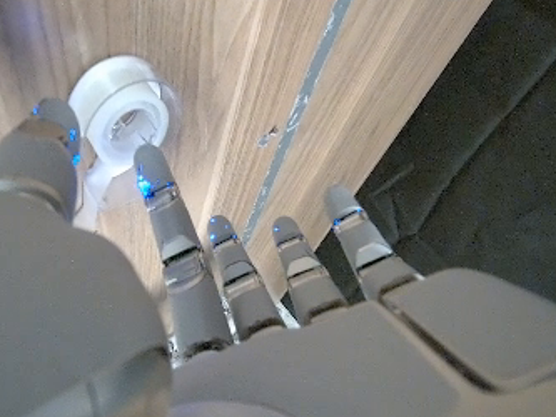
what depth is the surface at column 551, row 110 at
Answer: Roughly 48.1 cm.
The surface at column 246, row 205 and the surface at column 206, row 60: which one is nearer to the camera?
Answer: The surface at column 206, row 60.
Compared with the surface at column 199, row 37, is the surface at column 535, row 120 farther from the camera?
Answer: Yep.
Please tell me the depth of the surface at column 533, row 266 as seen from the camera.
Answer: Roughly 53.9 cm.
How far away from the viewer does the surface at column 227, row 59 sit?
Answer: Roughly 23.0 cm.
